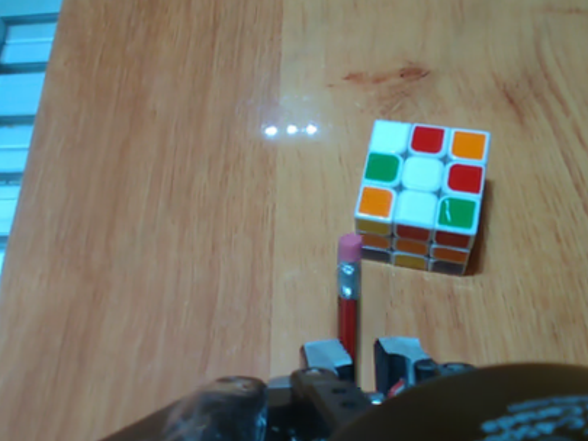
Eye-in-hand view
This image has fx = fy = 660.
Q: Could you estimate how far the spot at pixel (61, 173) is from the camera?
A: It's about 410 mm away.
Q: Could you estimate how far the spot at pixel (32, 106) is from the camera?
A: It's about 439 mm away.
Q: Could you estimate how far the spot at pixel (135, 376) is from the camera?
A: It's about 349 mm away.
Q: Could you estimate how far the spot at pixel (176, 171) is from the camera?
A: It's about 400 mm away.
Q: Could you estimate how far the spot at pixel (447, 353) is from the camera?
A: It's about 337 mm away.
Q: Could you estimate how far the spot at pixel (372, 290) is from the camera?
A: It's about 355 mm away.
